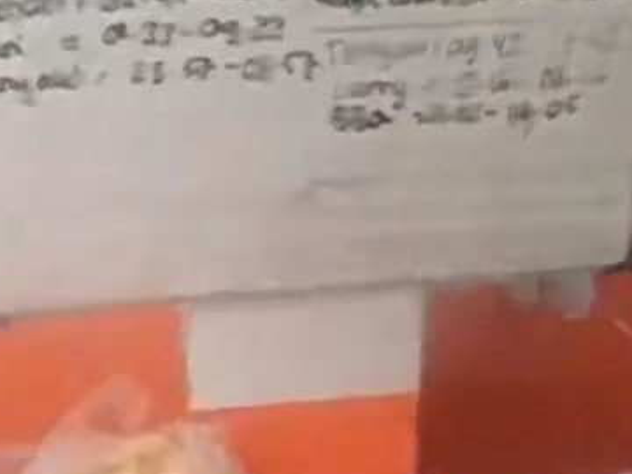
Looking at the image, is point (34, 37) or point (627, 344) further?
point (627, 344)

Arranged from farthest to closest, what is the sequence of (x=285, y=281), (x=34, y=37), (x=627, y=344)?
(x=627, y=344) → (x=285, y=281) → (x=34, y=37)

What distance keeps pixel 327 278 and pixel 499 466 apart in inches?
13.15

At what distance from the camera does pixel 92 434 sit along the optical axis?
940 millimetres

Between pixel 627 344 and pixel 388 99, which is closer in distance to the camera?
pixel 388 99

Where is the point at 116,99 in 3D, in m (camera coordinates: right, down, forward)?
(-0.157, -0.109, 0.904)

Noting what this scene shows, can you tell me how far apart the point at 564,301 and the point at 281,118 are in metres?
0.390

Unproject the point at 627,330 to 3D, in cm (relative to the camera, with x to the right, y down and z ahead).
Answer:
(30.8, 9.2, 115.1)

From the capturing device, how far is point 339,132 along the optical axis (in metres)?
0.958

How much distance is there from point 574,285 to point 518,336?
77 millimetres

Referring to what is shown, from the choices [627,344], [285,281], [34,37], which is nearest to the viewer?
[34,37]

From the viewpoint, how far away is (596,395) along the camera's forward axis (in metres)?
1.173

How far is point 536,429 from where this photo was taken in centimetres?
118.8

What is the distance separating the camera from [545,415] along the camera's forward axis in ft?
3.884

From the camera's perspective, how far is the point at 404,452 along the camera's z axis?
1.070 meters

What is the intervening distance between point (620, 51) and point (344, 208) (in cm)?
27.1

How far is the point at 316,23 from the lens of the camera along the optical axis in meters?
0.918

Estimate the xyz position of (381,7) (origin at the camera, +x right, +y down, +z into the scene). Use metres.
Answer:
(0.053, -0.186, 0.927)

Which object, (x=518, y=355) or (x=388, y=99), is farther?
(x=518, y=355)

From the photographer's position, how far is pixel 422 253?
101.3 cm

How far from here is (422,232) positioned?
3.298 feet

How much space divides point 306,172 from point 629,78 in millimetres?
291

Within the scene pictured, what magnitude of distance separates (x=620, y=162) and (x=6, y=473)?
1.910 ft
